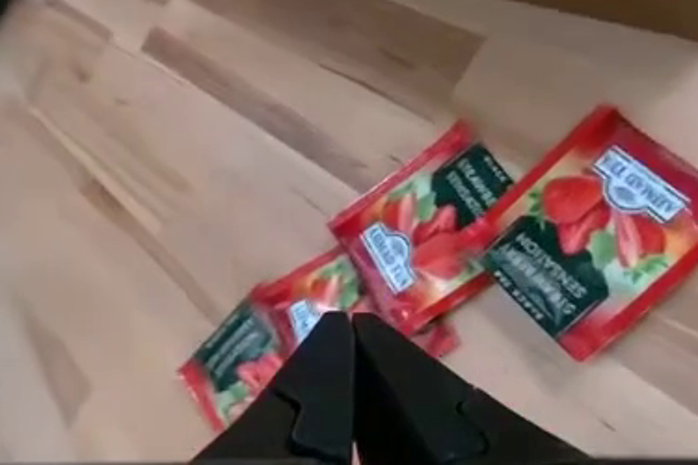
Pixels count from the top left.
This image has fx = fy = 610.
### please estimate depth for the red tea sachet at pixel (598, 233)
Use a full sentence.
The picture puts the red tea sachet at pixel (598, 233) at a depth of 21.5 centimeters.

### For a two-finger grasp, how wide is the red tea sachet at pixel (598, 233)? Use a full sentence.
The breadth of the red tea sachet at pixel (598, 233) is about 7.4 centimeters.

